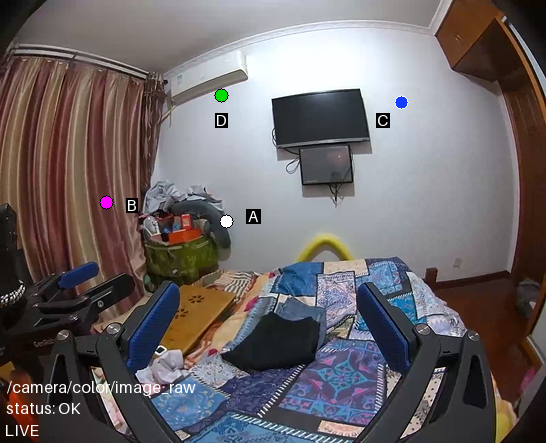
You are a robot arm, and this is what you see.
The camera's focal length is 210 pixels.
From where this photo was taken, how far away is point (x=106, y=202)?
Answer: I'd estimate 1.35 m.
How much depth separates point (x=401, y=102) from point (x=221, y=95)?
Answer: 0.46 m more distance.
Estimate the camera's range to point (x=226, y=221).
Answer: Looks like 1.91 m.
